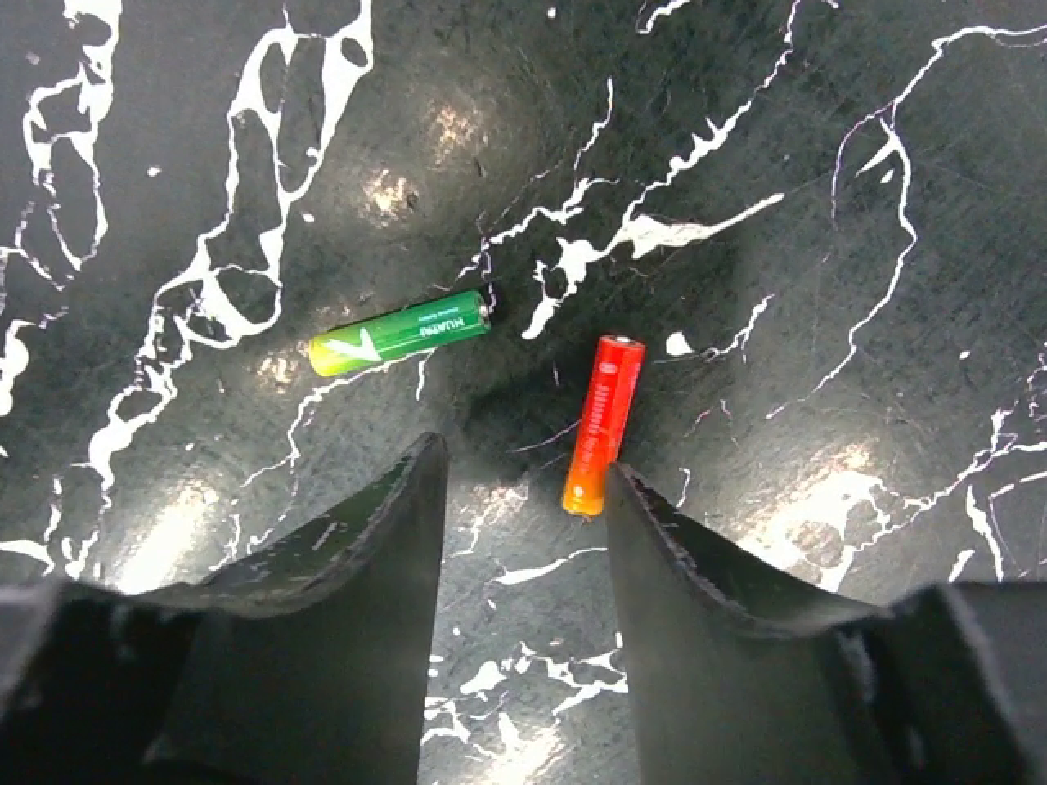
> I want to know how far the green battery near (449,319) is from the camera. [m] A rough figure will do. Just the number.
0.14
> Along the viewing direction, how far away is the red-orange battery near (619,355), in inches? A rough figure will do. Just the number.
6
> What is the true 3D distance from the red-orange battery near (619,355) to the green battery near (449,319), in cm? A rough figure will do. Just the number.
4
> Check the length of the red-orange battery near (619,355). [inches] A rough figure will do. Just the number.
2
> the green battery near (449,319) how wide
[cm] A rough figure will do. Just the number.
1
